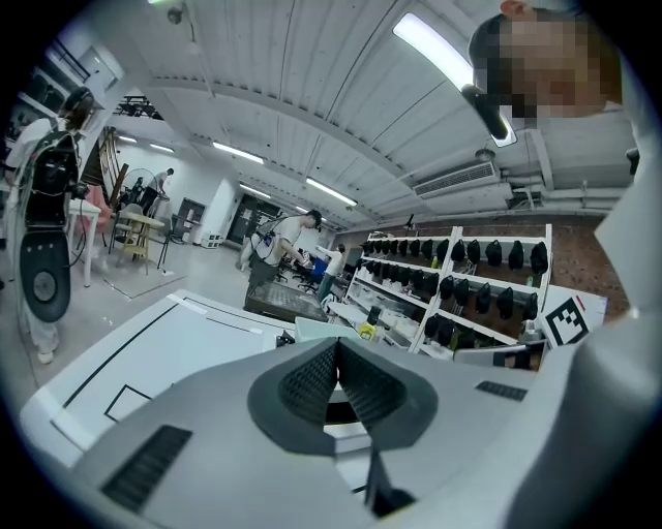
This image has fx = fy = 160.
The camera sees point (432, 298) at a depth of 159cm.
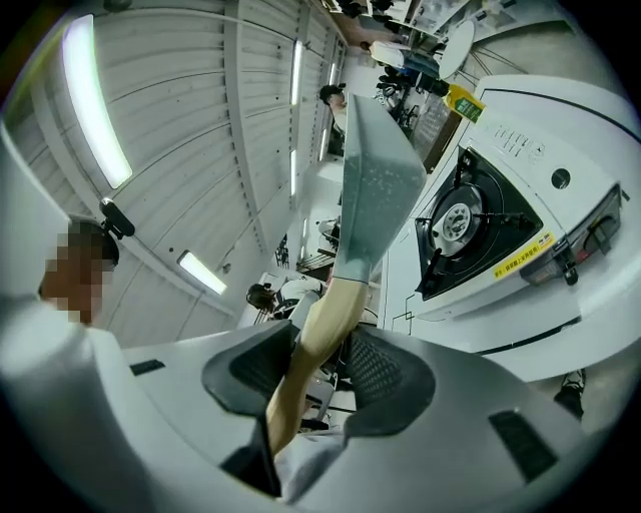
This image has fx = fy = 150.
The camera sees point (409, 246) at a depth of 50cm.
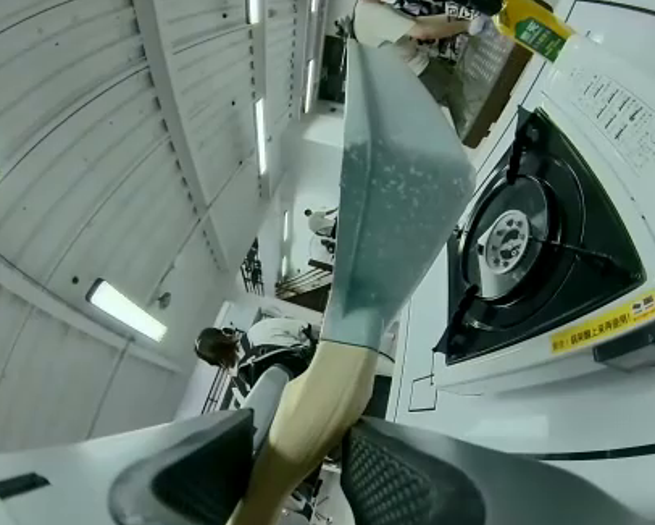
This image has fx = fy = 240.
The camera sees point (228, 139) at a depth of 322cm.
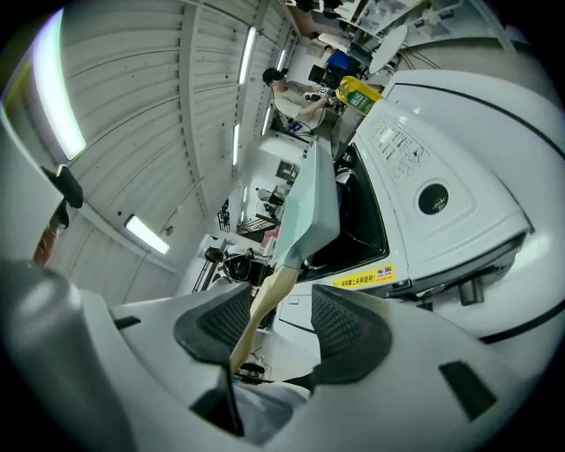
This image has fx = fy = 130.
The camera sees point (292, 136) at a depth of 520cm.
